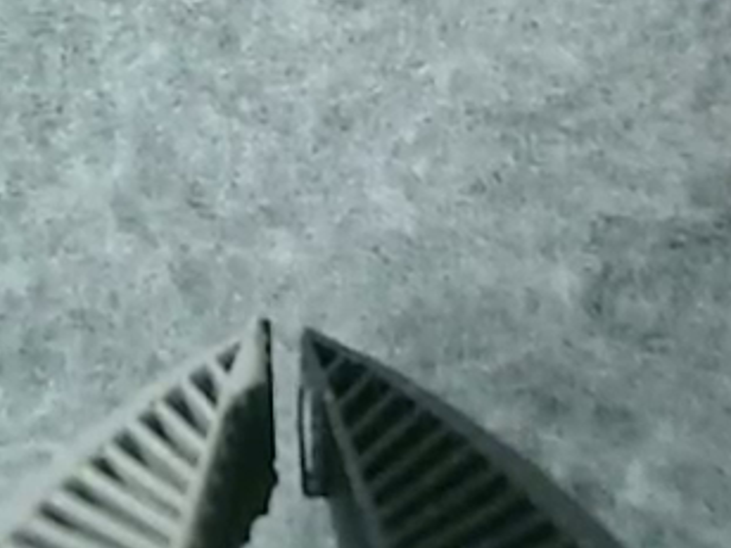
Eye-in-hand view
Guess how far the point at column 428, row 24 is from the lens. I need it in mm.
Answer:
Roughly 180 mm
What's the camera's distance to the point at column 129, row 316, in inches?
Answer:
Roughly 6.8 in
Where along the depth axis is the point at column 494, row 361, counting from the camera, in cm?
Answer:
Roughly 16.3 cm
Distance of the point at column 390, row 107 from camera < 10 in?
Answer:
Yes
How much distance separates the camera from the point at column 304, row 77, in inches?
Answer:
Roughly 7.0 in
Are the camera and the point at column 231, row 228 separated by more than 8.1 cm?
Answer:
Yes
